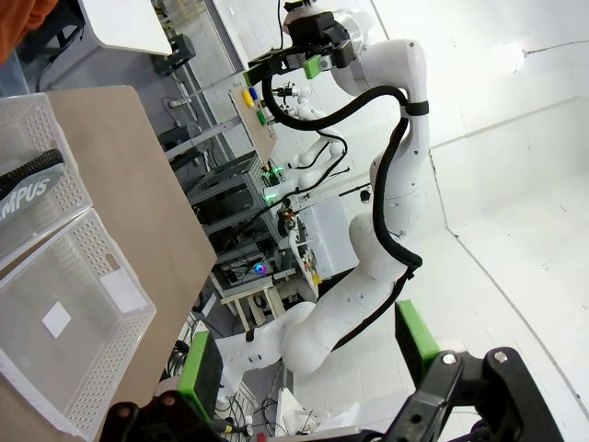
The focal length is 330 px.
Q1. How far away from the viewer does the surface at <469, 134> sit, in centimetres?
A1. Estimated at 367.2 cm.

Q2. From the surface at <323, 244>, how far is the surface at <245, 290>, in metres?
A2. Around 0.784 m, point to point.

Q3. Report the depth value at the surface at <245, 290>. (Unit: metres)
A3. 2.754 m or so.

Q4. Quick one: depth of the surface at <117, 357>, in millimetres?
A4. About 439 mm from the camera.

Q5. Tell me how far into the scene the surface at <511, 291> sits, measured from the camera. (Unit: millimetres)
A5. I'd say 2787 mm.

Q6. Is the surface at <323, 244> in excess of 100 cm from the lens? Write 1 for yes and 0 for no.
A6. 1

